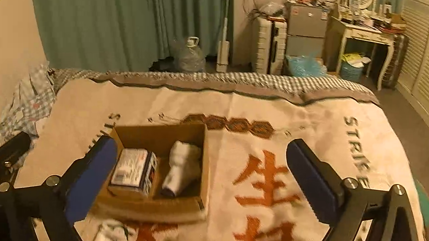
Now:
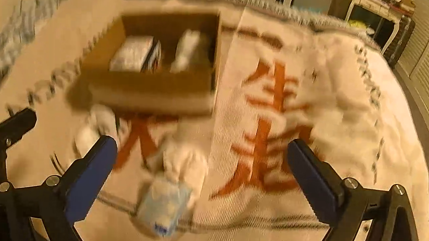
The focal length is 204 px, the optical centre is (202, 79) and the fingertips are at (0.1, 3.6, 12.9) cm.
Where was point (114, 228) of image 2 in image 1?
out of view
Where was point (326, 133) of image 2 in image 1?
[306, 230]
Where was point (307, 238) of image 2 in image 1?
out of view
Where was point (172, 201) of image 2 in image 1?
out of view
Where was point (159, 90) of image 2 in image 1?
[157, 212]
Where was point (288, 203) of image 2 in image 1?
out of view
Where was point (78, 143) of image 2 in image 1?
out of view
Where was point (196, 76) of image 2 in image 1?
[185, 204]
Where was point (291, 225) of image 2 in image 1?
out of view
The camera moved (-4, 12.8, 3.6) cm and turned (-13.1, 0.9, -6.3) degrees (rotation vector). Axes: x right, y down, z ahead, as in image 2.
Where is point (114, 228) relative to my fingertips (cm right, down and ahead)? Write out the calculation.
In image 1: out of view, so can't triangulate
Depth ≈ 19.6 cm
Right of the camera ≈ -11.6 cm
Down from the camera ≈ 19.7 cm
From the fingertips = (right, down, depth) - fingertips = (-11.6, 19.7, 19.6) - (0.1, 3.6, 12.9) = (-11.7, 16.1, 6.7) cm
Between the fingers? no
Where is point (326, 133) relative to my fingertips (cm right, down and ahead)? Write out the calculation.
In image 1: (306, 230)
Lens distortion: too large to triangulate
Depth ≈ 25.6 cm
Right of the camera ≈ 18.5 cm
Down from the camera ≈ 8.2 cm
From the fingertips = (right, down, depth) - fingertips = (18.5, 8.2, 25.6) - (0.1, 3.6, 12.9) = (18.4, 4.6, 12.7) cm
Between the fingers? no
